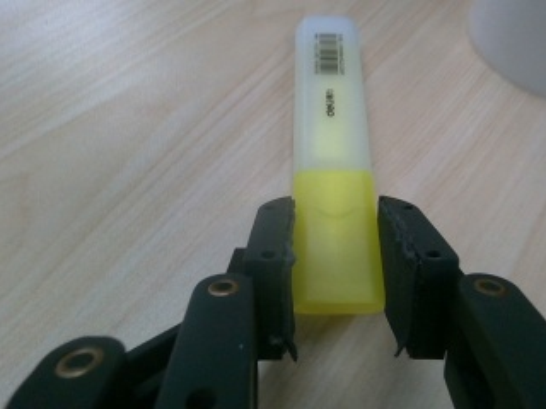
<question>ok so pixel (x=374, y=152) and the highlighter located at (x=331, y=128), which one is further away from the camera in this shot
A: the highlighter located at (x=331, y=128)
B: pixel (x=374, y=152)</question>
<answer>B</answer>
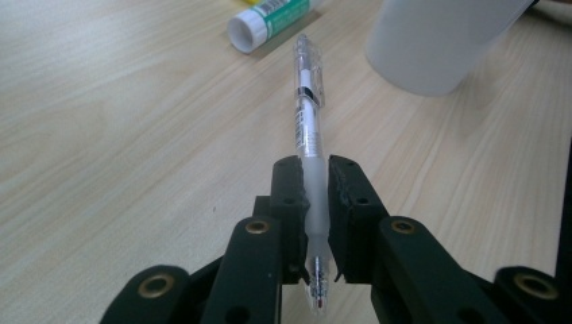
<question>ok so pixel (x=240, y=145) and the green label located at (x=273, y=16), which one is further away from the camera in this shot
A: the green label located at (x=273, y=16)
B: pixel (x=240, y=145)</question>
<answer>A</answer>
